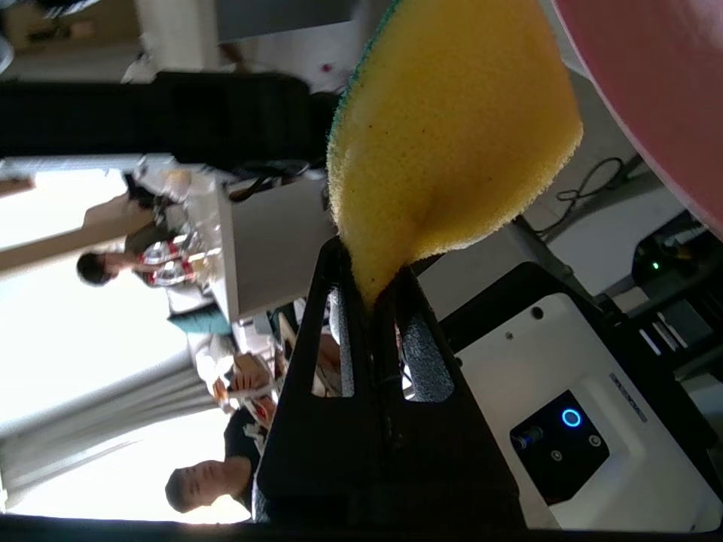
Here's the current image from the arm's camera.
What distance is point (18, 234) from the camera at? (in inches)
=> 123.0
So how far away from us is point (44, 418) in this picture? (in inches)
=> 158.0
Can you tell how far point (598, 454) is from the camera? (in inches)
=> 13.6
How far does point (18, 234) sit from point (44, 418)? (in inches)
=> 73.0
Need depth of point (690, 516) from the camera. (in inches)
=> 13.6
